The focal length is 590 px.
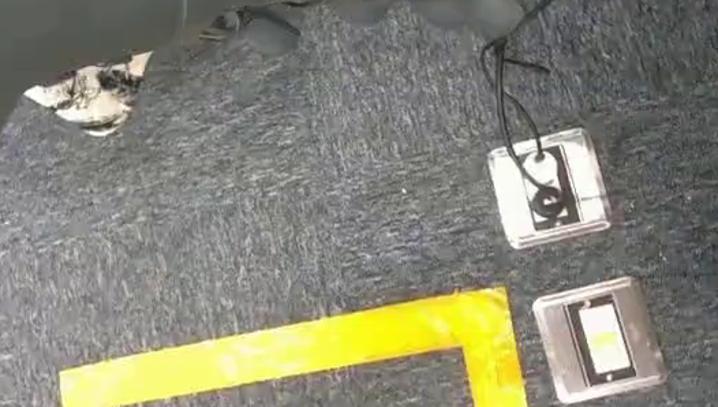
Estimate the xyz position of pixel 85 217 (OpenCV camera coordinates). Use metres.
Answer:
(-0.369, 0.019, 0.803)

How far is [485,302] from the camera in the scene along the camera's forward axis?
2.144ft

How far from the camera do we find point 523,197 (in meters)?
0.652

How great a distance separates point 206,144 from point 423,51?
0.301m

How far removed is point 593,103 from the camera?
64.2 centimetres

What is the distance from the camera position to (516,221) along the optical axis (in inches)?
25.64

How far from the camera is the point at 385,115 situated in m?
0.706

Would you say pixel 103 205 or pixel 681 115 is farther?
pixel 103 205

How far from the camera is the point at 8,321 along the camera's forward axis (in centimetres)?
81.7

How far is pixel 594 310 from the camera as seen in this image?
620 mm

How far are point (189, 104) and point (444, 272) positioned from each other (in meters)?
0.398

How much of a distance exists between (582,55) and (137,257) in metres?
0.606

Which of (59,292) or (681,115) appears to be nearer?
(681,115)

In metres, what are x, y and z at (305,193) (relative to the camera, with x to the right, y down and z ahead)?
(-0.065, -0.013, 0.723)

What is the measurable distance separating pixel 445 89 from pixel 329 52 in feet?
0.508

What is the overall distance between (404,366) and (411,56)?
0.366 metres

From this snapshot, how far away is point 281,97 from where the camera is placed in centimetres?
74.4

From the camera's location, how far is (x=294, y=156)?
2.402ft

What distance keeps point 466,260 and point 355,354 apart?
0.559 feet

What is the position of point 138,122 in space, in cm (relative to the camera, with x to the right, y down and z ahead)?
(-29.4, -10.9, 79.4)
